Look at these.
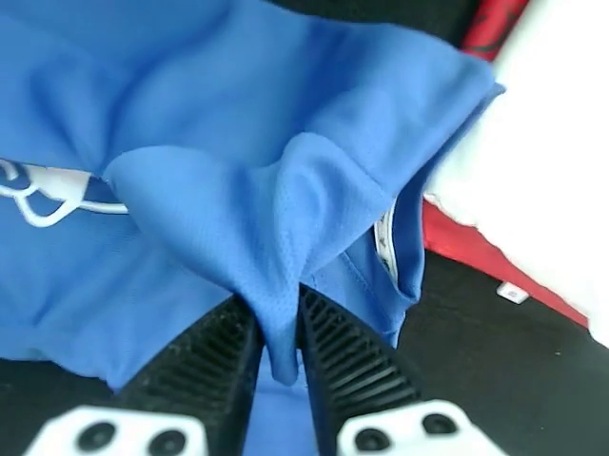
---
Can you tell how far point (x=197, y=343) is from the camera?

9.9 cm

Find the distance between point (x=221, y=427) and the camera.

8.0 cm

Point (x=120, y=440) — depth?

7.2 cm

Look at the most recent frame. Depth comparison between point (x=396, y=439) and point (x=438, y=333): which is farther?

Point (x=438, y=333)

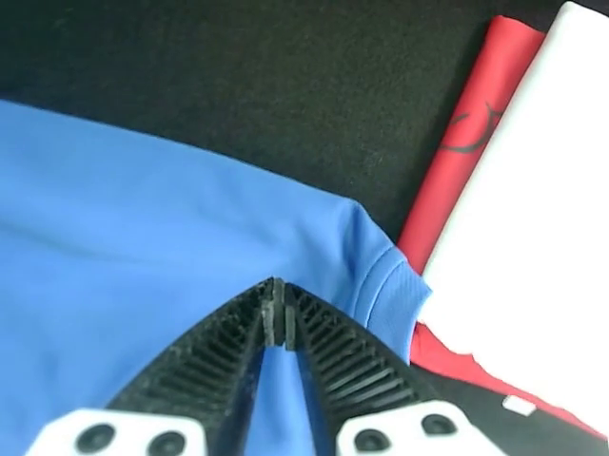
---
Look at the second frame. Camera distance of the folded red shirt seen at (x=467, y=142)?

19.1 cm

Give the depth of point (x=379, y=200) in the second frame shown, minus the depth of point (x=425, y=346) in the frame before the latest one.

-4.9 cm

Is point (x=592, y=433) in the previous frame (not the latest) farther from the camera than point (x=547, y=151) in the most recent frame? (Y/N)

Y

